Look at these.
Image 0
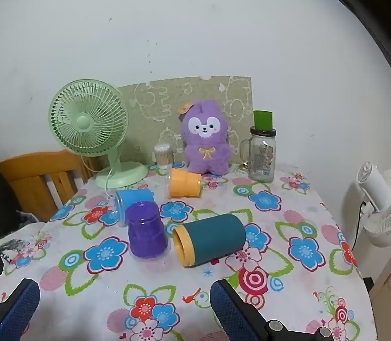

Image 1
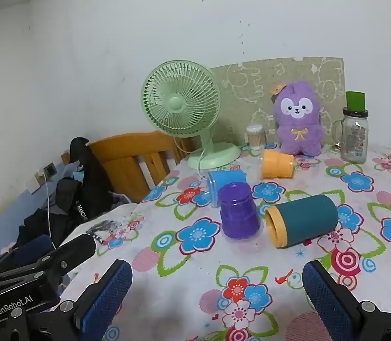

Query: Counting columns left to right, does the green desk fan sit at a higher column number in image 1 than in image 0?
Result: yes
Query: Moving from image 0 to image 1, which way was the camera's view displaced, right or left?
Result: left
